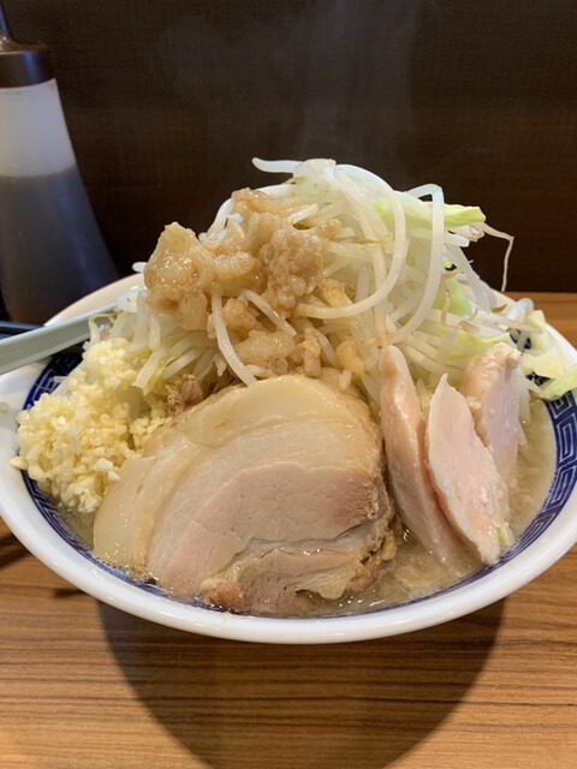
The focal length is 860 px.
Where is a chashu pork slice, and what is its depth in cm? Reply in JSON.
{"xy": [253, 495], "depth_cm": 26.0}
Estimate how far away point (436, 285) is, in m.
0.294
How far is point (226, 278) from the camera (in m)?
0.281
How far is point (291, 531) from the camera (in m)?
0.261
